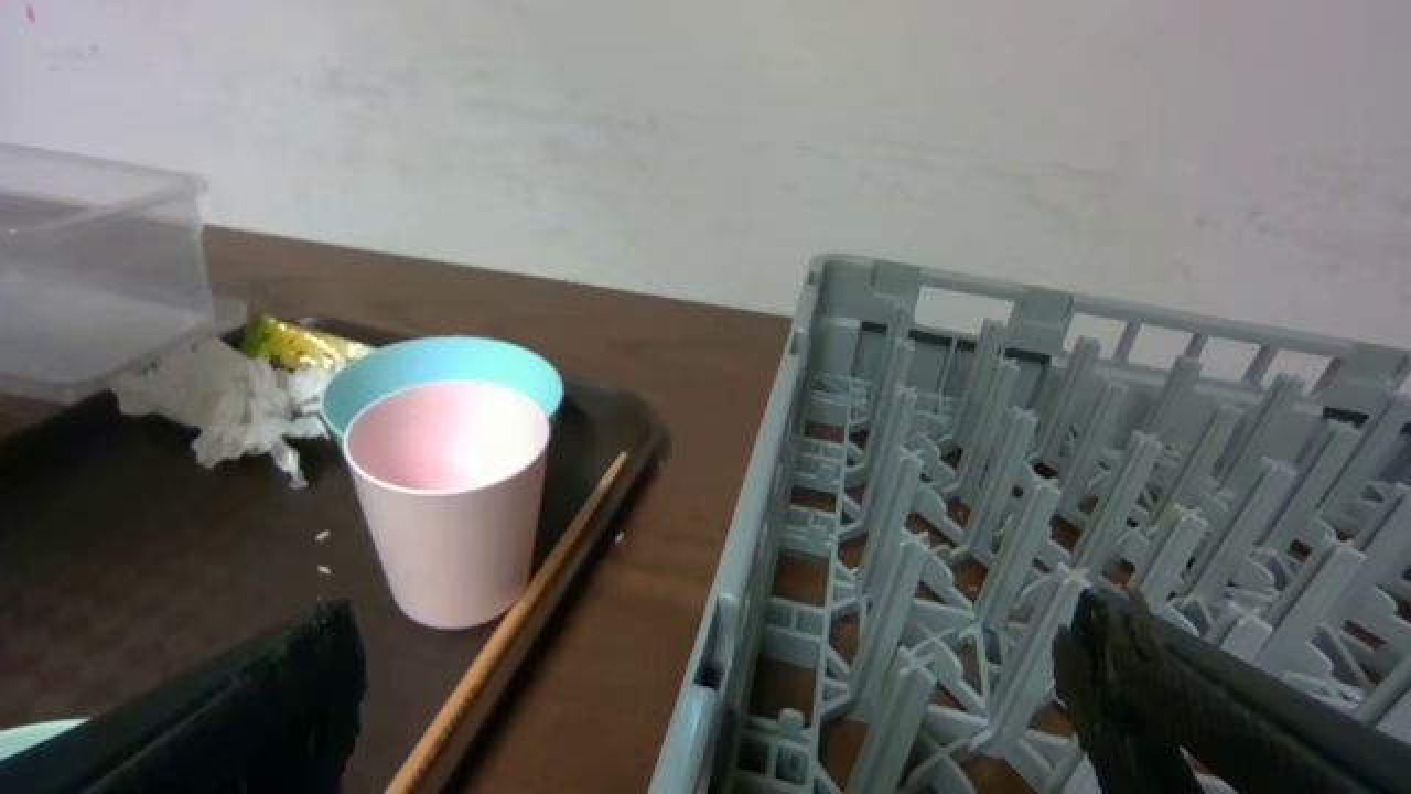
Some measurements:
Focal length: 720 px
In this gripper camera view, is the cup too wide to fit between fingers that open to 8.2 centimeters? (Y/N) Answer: N
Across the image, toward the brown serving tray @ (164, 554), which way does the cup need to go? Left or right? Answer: left
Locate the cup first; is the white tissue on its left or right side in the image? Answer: left
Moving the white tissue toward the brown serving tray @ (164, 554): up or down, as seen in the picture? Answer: down
